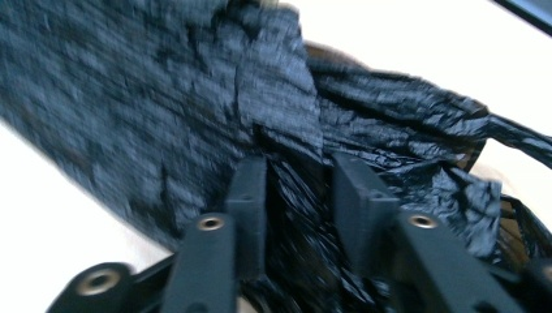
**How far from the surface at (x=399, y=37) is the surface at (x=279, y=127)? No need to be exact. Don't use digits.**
Eighteen centimetres

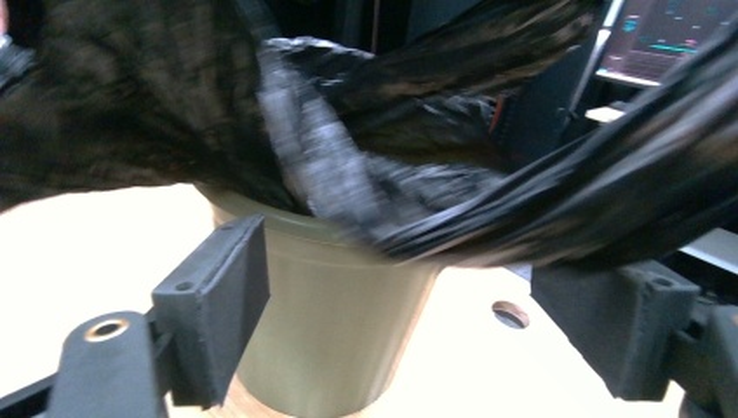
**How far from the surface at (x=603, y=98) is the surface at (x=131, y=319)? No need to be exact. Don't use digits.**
Two hundred four centimetres

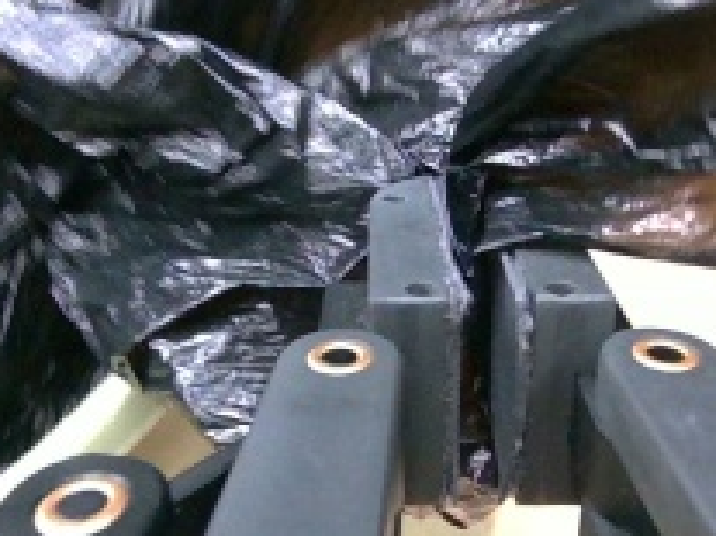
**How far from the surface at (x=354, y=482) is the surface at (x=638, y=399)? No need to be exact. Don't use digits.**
Three centimetres

